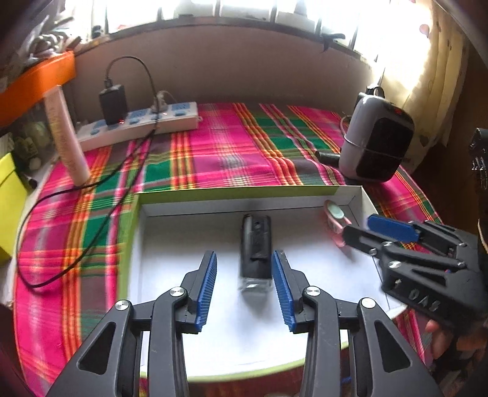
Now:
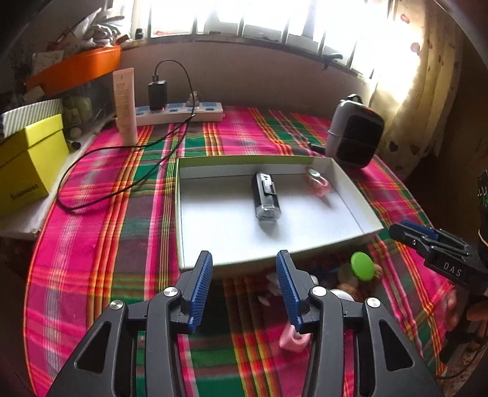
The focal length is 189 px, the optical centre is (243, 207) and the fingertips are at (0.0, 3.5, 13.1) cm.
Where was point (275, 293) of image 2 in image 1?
out of view
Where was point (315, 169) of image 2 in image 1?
[336, 204]
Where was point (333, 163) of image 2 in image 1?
[362, 194]
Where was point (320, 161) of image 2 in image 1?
[343, 191]
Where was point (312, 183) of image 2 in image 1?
[332, 225]
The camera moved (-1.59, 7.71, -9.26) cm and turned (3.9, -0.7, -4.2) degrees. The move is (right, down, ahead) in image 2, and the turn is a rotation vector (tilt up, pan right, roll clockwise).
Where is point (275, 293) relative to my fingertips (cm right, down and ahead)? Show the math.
In image 1: out of view, so can't triangulate
Estimated depth: about 14.9 cm
Right of the camera: about 2.7 cm
Down from the camera: about 7.4 cm
Offset = (right, down, depth) - fingertips = (2.7, 7.4, 14.9) - (0.0, 3.5, 13.1) = (2.7, 3.9, 1.8) cm
Between the fingers? no
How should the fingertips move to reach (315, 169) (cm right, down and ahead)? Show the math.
In image 1: (336, 204)
Lens distortion: small
Without the rotation = (336, 204) rotated by (-3.9, 0.7, 4.2) degrees = (339, 224)
Shift in y = 224 - 169 = 55 px
Pixels from centre = 224 - 207 = 17 px
Depth = (focal length * move down - pixels from centre * move ahead) / shift = (189 * 7.71 - 17 * (-9.26)) / 55 = (1457.19 - (-157.42)) / 55 = 1614.61 / 55 = 29.4 cm
Right of the camera: about 11.9 cm
Down from the camera: about -6.3 cm
Offset = (right, down, depth) - fingertips = (11.9, -6.3, 29.4) - (0.0, 3.5, 13.1) = (11.9, -9.8, 16.3) cm
Between the fingers? no
